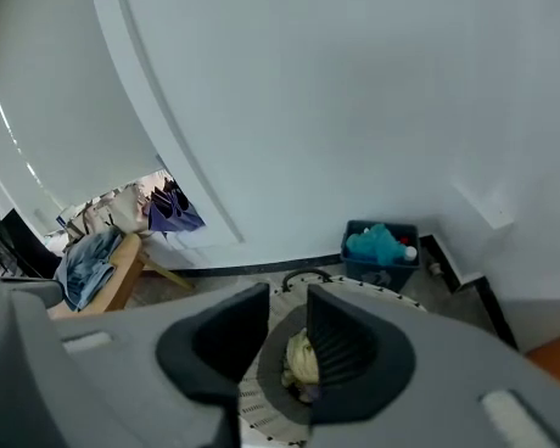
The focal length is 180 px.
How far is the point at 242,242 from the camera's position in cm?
82.2

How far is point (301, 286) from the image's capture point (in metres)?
0.445

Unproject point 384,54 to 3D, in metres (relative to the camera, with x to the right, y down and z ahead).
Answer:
(0.243, -0.390, 0.279)

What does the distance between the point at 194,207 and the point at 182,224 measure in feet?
0.348

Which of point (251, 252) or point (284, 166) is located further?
point (251, 252)

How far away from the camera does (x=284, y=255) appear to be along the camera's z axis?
0.864 meters

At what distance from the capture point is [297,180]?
1.864 feet

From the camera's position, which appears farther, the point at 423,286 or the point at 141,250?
the point at 141,250

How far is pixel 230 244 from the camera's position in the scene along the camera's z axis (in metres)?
0.833

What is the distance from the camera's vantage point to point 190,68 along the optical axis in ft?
1.127

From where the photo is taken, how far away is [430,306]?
60.6 centimetres

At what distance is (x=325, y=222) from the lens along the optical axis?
0.693m

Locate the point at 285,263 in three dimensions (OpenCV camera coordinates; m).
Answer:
(0.026, 0.192, 0.892)

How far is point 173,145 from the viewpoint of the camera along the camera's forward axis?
482 mm

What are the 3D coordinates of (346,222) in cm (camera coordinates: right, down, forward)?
(25.6, -0.3, 68.6)

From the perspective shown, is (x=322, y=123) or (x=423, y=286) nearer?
(x=322, y=123)

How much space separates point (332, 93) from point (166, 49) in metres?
0.452

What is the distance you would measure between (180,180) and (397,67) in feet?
2.364

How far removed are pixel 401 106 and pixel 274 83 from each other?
340 mm

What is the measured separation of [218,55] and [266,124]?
0.707 ft

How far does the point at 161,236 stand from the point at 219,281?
397mm
